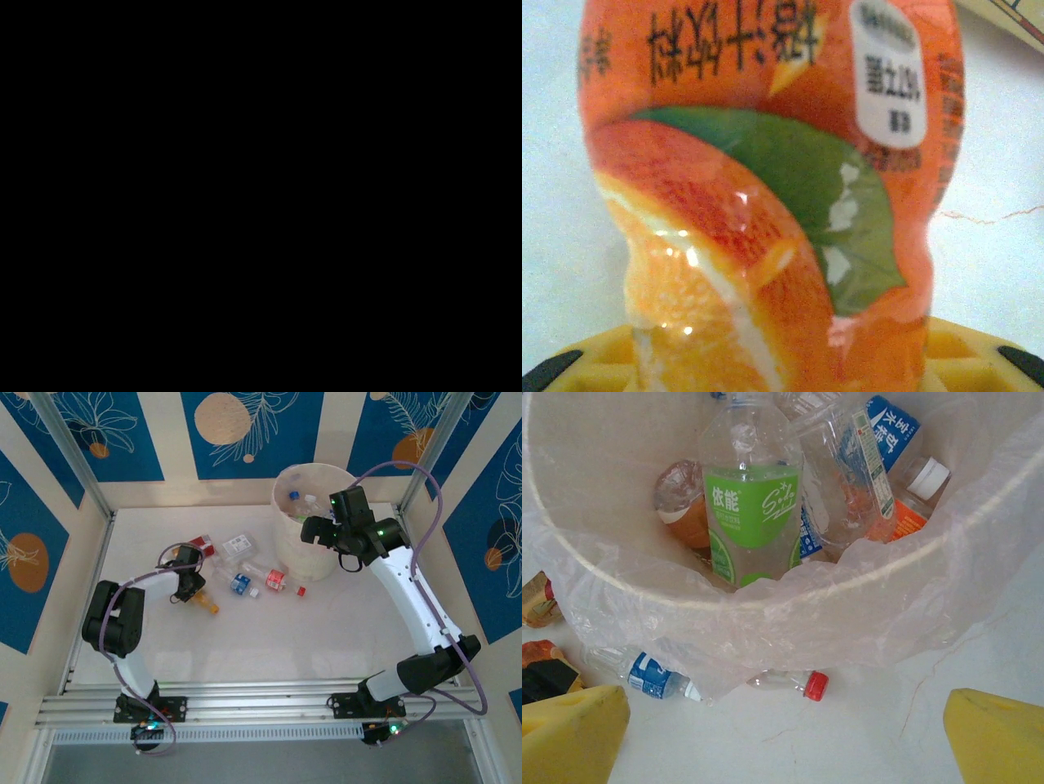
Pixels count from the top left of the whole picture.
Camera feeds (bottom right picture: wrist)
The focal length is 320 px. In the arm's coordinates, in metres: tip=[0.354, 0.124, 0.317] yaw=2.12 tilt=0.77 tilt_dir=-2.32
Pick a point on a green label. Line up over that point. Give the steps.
Green label: pixel (752, 515)
Going straight down, the gripper lands at: (848, 683)
Error right in the picture ≈ -0.041 m
Error up in the picture ≈ 0.102 m
Picture right, in the arm's axes = (cos(yaw), sin(yaw)) = (cos(2.12), sin(2.12)) = (-0.522, 0.853)
Picture up, in the arm's axes = (-sin(yaw), cos(yaw)) = (-0.853, -0.522)
Move = error right × picture right + error up × picture up = -0.041 × (-0.522, 0.853) + 0.102 × (-0.853, -0.522) = (-0.066, -0.088) m
New position = tip + move = (0.354, 0.124) + (-0.066, -0.088) = (0.288, 0.036) m
Distance to move = √((-0.066)² + (-0.088)²) = 0.110 m
Lined up to begin with (within 0.02 m)? 0.110 ≥ 0.02, so no
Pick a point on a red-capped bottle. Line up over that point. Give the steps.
Red-capped bottle: pixel (791, 680)
Going straight down, the gripper lands at: (848, 683)
Error right in the picture ≈ -0.069 m
Error up in the picture ≈ 0.001 m
Picture right, in the arm's axes = (cos(yaw), sin(yaw)) = (cos(2.12), sin(2.12)) = (-0.522, 0.853)
Picture up, in the arm's axes = (-sin(yaw), cos(yaw)) = (-0.853, -0.522)
Move = error right × picture right + error up × picture up = -0.069 × (-0.522, 0.853) + 0.001 × (-0.853, -0.522) = (0.035, -0.059) m
New position = tip + move = (0.354, 0.124) + (0.035, -0.059) = (0.389, 0.065) m
Distance to move = √(0.035² + (-0.059)²) = 0.069 m
Lined up to begin with (within 0.02 m)? 0.069 ≥ 0.02, so no
